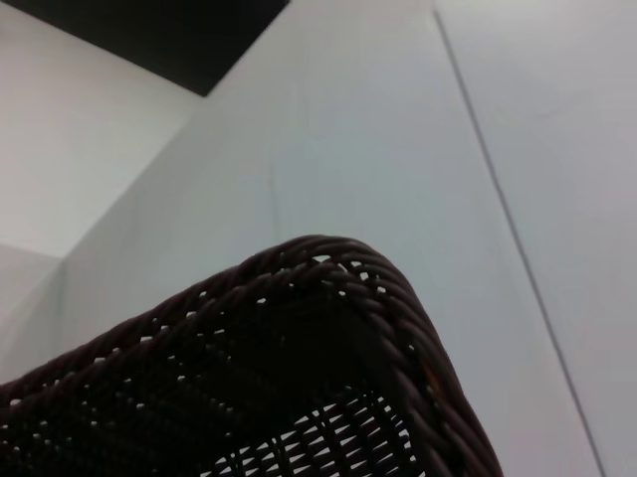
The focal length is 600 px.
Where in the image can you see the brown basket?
(328, 329)

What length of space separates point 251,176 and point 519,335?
26.34 inches

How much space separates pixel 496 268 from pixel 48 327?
53.87 inches

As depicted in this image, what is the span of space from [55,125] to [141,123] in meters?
0.296

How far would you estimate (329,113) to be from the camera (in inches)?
40.57

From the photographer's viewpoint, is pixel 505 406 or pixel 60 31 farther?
pixel 60 31

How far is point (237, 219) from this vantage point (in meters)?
1.143

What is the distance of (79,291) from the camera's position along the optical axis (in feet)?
5.388

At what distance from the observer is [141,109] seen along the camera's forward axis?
7.244 feet

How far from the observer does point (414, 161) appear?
32.87 inches

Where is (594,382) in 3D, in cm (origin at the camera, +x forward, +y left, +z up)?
(55.9, -24.8, -13.1)

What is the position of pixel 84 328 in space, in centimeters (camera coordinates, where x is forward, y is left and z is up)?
(152.7, 60.6, -22.3)

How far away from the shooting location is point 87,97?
210.7 centimetres

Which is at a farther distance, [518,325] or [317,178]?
[317,178]

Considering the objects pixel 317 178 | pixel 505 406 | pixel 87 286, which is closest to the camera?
pixel 505 406

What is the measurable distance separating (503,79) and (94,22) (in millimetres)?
1826

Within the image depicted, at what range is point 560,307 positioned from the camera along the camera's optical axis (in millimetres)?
607

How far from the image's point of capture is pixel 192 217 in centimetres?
128.6
